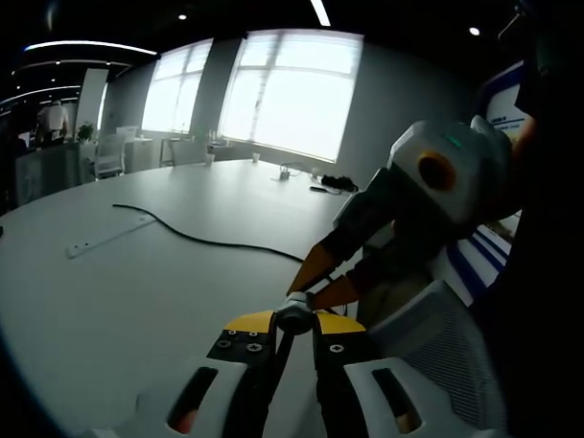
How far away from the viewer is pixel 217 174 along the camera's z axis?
3.790 ft

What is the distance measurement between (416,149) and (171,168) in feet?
4.399

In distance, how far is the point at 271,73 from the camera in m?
2.417

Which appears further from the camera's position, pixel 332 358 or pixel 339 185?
pixel 339 185

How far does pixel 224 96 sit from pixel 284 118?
3.867 feet

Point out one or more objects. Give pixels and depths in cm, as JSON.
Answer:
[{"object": "gland", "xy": [294, 312], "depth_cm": 10.3}]

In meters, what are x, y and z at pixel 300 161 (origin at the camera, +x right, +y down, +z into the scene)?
(0.111, -0.744, 2.551)

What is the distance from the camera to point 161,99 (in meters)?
3.267

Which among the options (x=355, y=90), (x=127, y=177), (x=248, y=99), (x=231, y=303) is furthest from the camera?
(x=248, y=99)

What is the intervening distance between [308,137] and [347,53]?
4.479ft

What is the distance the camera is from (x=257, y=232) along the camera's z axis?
590 millimetres

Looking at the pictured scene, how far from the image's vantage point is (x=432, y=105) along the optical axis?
66.63 inches

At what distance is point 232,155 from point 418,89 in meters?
2.764

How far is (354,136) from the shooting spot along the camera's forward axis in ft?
7.221

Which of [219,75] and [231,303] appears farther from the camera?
[219,75]

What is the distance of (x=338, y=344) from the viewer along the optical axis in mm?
72

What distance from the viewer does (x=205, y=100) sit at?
2.888 m

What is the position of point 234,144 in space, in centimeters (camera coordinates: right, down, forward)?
(-87.8, -114.3, 286.8)
